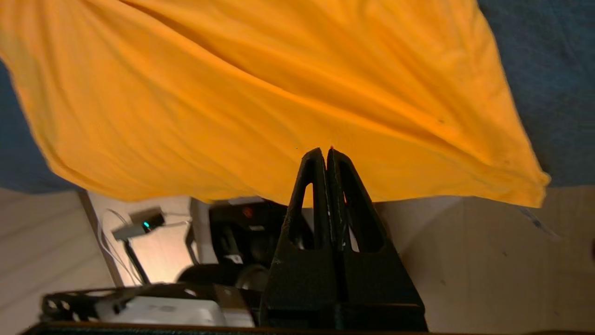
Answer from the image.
Question: At what distance from the camera does pixel (455, 233) appear? Measure in cm. Tell me briefly.
Answer: From the lens, pixel (455, 233) is about 77.0 centimeters away.

Question: depth of pixel (159, 77)
Measure in cm. Tell me briefly.
Answer: Pixel (159, 77) appears at a camera distance of 29.9 centimeters.

Question: please estimate depth for pixel (511, 111)
Measure in cm. Tell me briefly.
Answer: From the lens, pixel (511, 111) is about 21.1 centimeters away.

